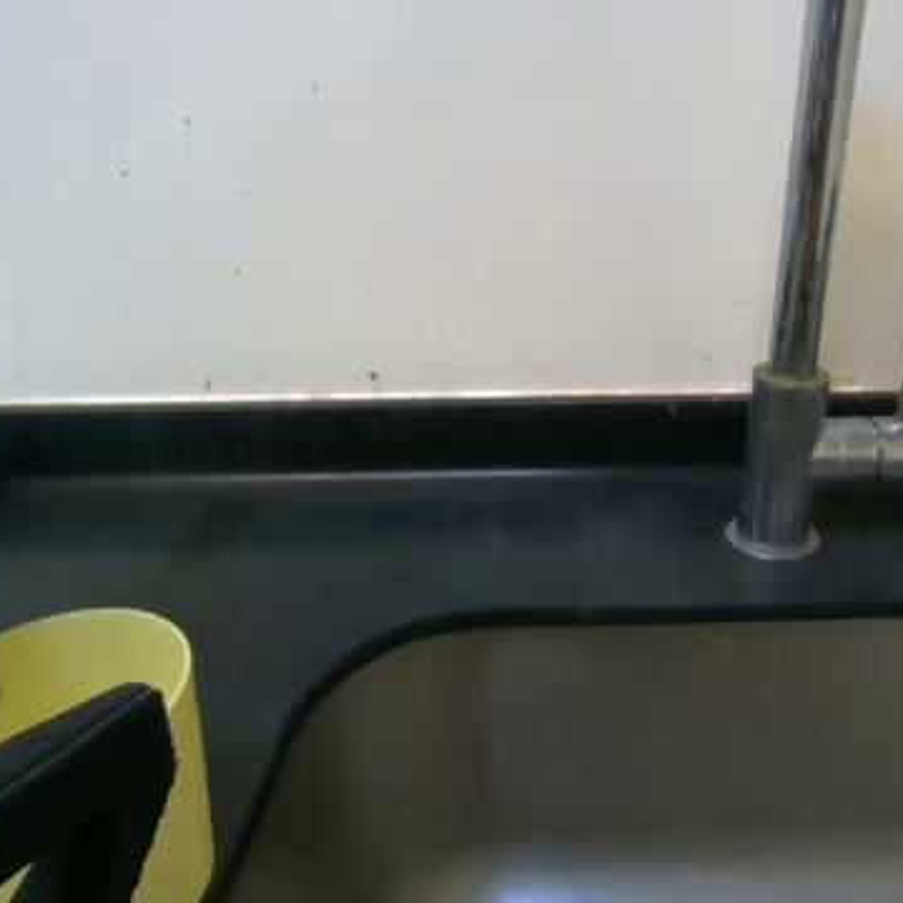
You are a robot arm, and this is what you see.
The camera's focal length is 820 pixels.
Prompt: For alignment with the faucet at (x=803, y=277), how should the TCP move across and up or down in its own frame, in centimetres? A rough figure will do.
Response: 10 to the right and 3 down

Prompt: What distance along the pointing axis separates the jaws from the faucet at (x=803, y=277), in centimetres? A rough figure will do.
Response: 31

